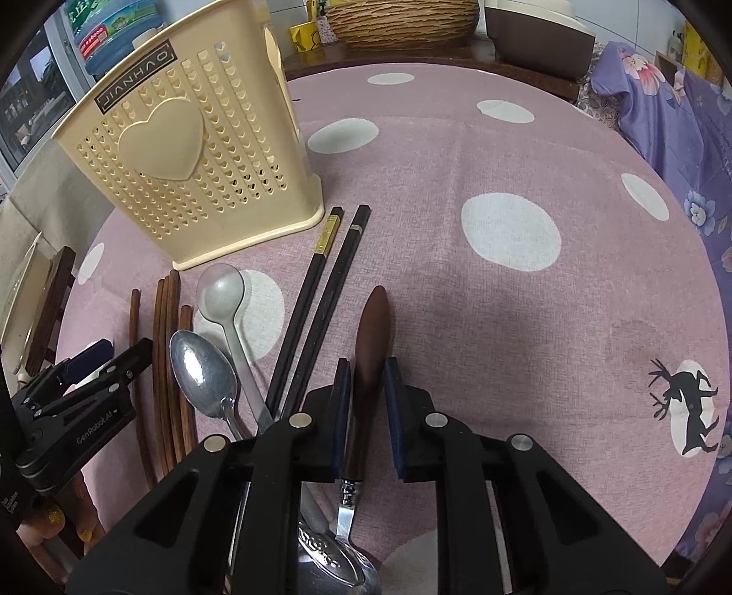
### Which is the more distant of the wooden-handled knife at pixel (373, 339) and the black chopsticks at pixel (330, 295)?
the black chopsticks

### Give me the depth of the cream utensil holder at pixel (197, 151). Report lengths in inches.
4.6 inches

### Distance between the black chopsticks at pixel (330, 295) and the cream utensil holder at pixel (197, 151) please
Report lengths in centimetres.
11.0 centimetres

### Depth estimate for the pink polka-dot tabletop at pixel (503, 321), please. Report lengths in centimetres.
13.2 centimetres

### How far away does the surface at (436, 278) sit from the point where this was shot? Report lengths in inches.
5.9 inches

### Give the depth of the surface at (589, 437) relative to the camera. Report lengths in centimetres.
9.3 centimetres

